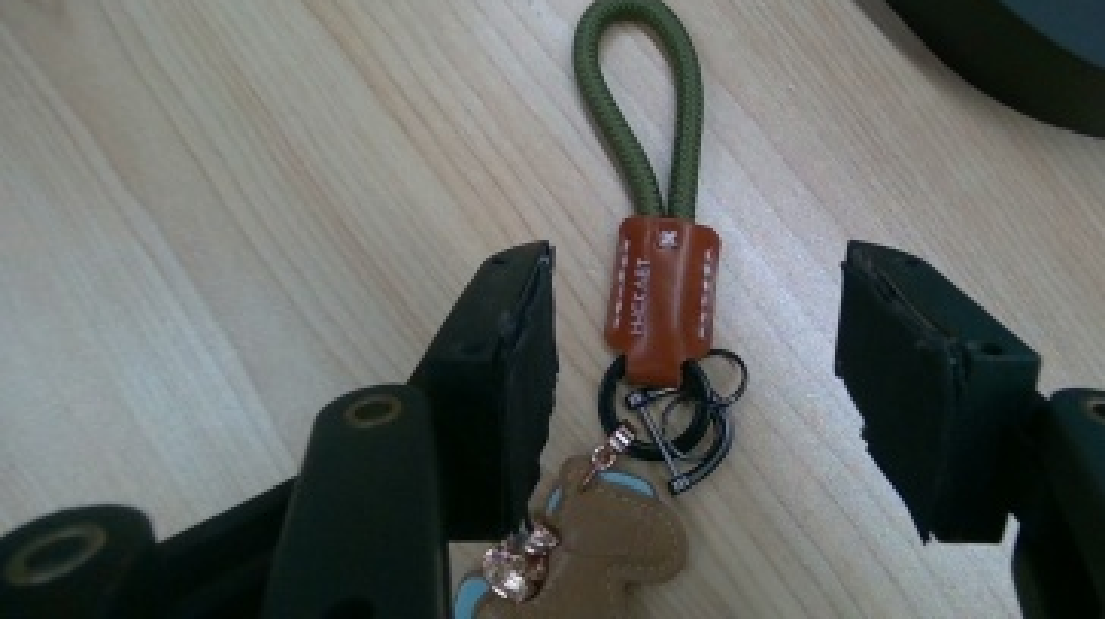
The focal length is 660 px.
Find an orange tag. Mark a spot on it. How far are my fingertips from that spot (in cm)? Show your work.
Where the fingertips would meet: pixel (694, 292), depth ≈ 11.2 cm
Orange tag: pixel (660, 329), depth ≈ 15.6 cm
Forward = object depth - fingertip depth = 15.6 - 11.2 = 4.4 cm
Right of the fingertips ≈ -0.5 cm
Down from the fingertips ≈ 1.1 cm
Total distance = sqrt(forward^2 + right^2 + down^2) = sqrt(4.4^2 + (-0.5)^2 + 1.1^2) = 4.6 cm
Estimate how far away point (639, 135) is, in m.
0.176
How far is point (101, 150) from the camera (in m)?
0.177
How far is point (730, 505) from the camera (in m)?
0.161
